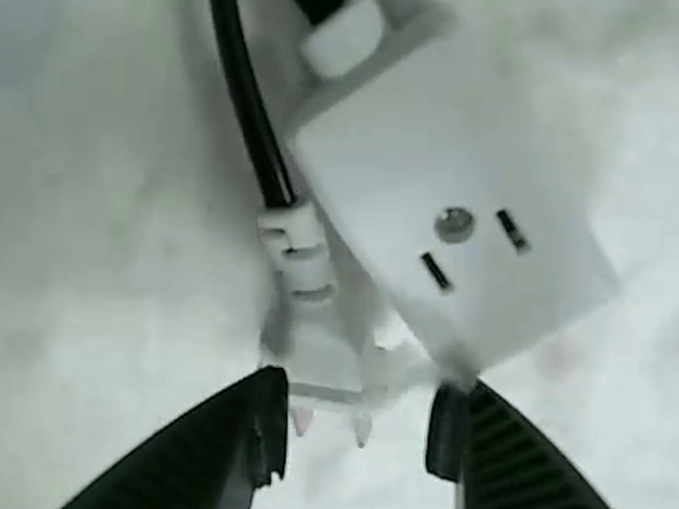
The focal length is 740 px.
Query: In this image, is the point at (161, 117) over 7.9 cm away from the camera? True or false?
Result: True.
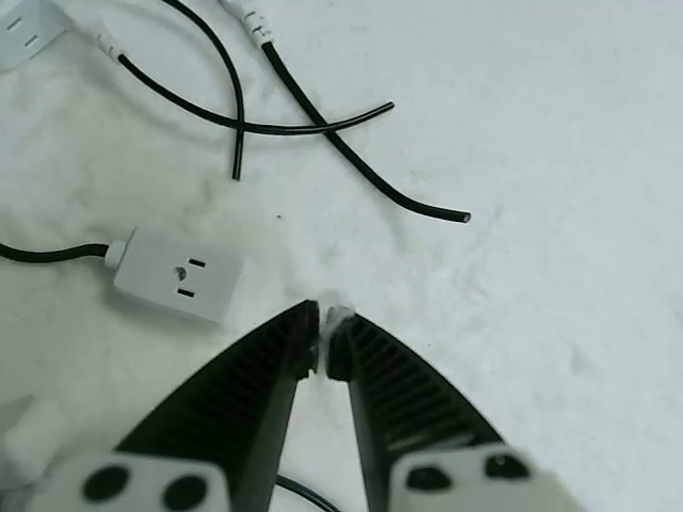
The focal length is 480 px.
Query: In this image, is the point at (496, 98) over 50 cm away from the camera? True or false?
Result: False.
